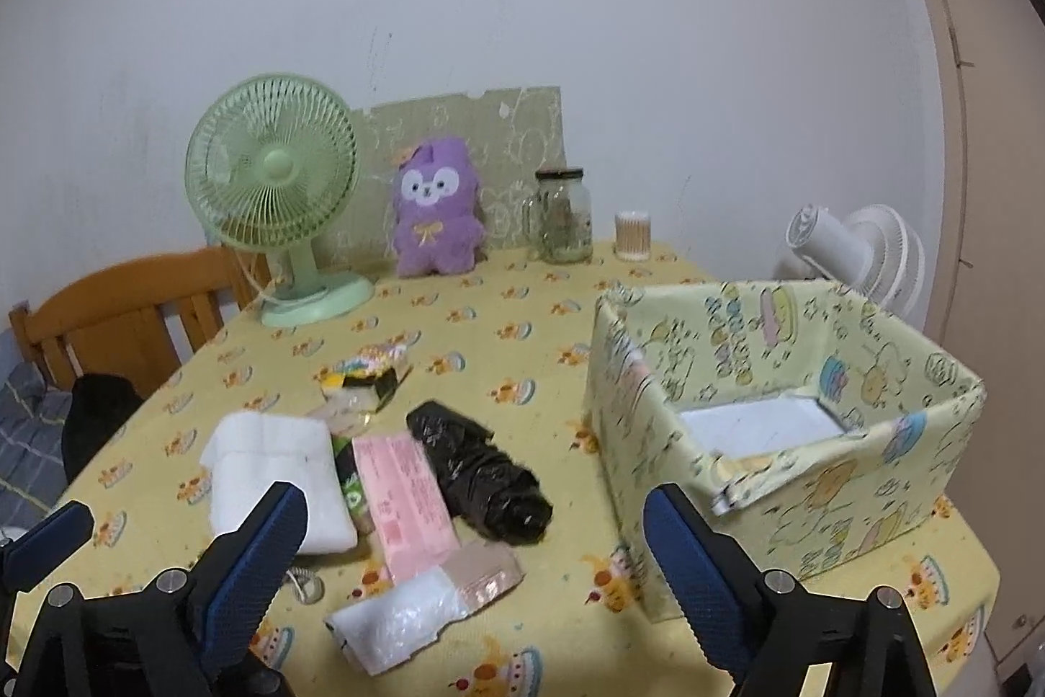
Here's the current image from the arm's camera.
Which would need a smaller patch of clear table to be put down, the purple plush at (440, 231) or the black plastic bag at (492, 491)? the black plastic bag
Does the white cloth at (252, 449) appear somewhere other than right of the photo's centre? yes
